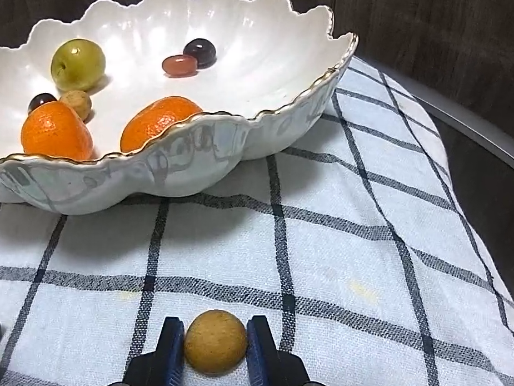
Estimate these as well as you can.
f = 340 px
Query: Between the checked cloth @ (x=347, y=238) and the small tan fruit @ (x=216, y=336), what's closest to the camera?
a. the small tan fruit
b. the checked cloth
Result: a.
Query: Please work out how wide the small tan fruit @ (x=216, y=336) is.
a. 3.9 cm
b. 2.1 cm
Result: b.
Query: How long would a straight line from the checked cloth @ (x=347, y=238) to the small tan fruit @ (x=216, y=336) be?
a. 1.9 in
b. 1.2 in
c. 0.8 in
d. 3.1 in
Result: d.
